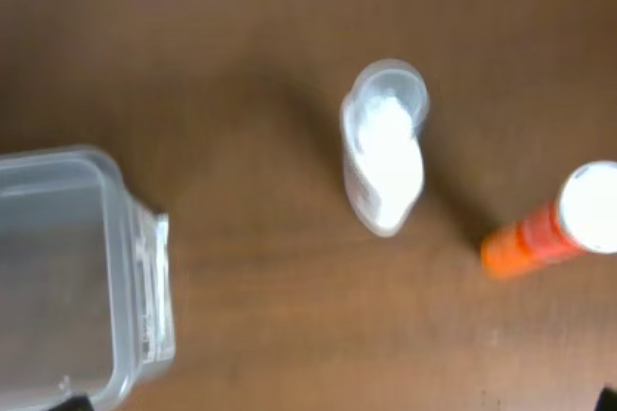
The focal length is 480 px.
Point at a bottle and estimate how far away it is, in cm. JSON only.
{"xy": [383, 116], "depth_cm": 20.3}
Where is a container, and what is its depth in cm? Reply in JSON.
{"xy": [15, 296], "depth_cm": 33.5}
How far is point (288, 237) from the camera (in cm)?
33.5
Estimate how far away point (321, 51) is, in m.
0.358
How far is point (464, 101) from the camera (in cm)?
34.7
